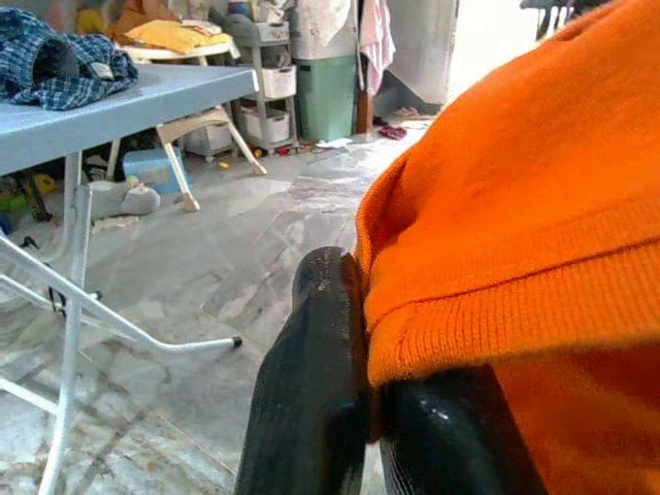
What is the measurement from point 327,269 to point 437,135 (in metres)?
0.032

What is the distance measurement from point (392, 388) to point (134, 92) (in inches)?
27.26

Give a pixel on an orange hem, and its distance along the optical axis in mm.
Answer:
(495, 310), 56 mm

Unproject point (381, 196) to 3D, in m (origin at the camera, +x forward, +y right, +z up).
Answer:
(0.086, 0.009, 0.010)

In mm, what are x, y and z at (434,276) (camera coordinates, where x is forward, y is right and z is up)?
(64, 15, -5)

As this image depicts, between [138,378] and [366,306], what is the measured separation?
1.116 m

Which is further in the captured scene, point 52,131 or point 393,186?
point 52,131

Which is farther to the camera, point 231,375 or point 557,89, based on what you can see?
point 231,375

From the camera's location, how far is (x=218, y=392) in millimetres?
989

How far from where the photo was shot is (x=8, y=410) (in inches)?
37.31

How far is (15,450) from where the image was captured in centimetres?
86.8

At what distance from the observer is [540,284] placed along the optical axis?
5.6cm

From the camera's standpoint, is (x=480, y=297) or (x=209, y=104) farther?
(x=209, y=104)

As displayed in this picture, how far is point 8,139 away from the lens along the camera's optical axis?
447 mm

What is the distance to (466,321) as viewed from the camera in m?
0.057

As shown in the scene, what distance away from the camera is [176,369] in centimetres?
104.8

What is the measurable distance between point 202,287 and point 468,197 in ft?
4.439

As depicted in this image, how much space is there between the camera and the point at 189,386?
1004 millimetres
